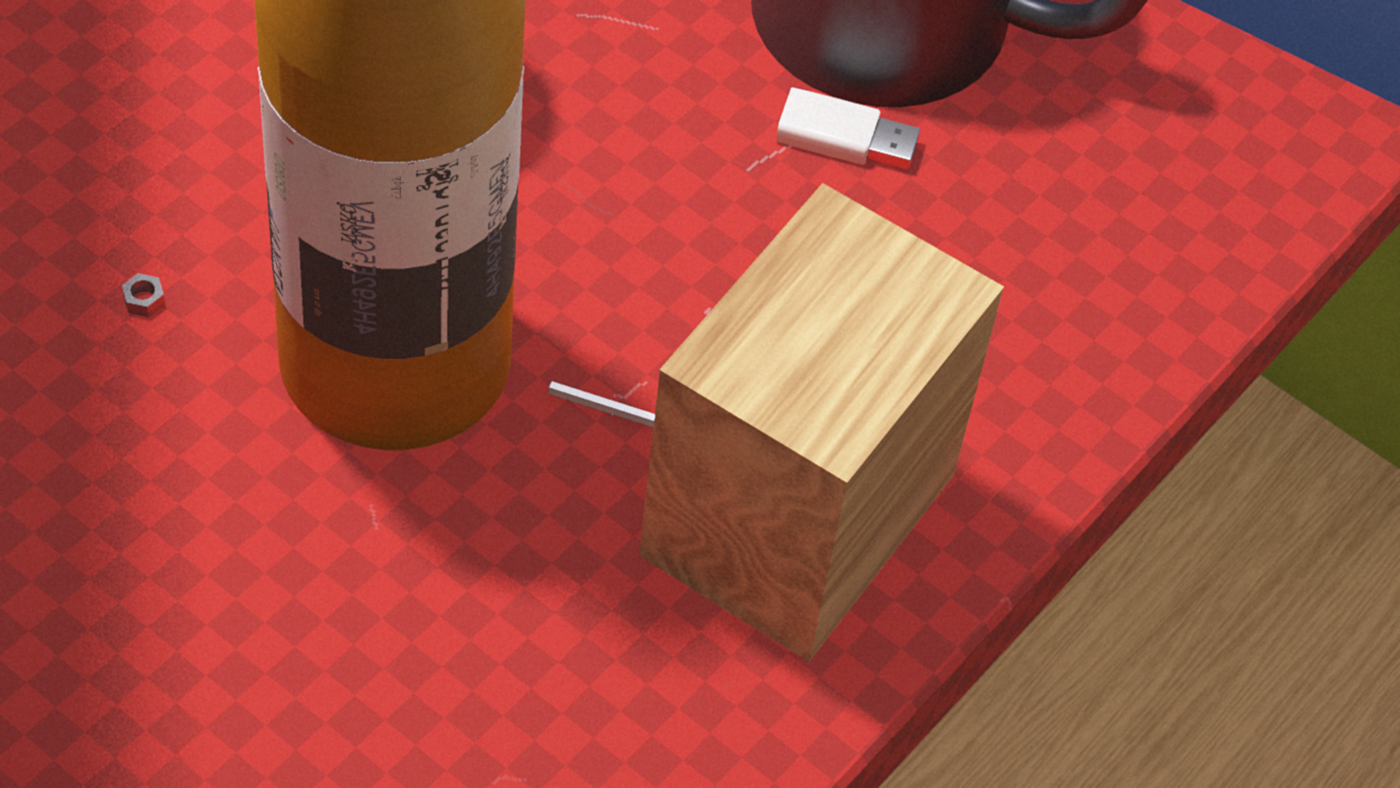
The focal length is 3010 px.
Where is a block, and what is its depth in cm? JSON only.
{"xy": [814, 419], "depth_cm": 68.0}
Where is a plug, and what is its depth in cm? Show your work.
Position in the image: (845, 130)
Endpoints: (782, 114), (914, 148)
Size in the image = sqrt((914 - 782)^2 + (148 - 114)^2) = 136 px
Real size ≈ 3.7 cm
Distance = focal length * real size / size in the image = 3010 * 3.7 / 136 = 81.9 cm
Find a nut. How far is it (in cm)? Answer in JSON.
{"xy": [143, 286], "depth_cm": 78.3}
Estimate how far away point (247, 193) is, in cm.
80.6
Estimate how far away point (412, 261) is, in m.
0.70
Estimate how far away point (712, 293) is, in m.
0.80
